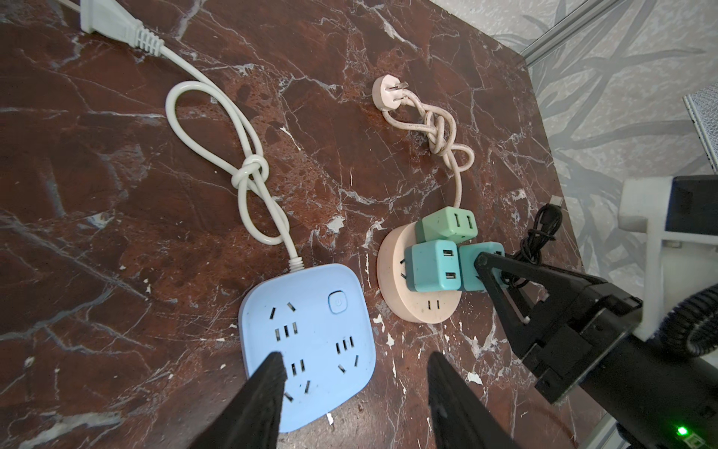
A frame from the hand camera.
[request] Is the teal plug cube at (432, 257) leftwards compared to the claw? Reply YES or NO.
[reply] NO
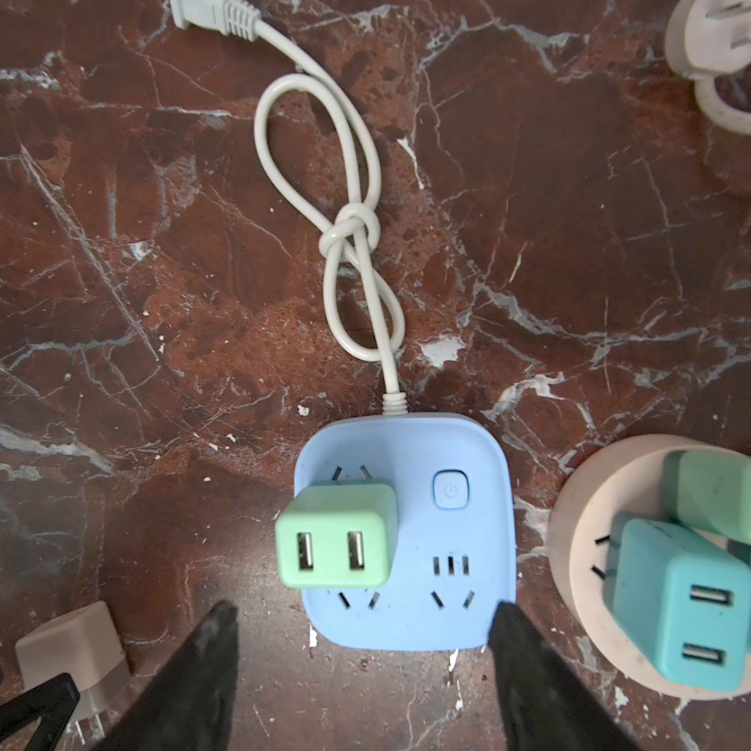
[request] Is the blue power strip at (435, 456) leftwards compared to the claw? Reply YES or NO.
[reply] NO
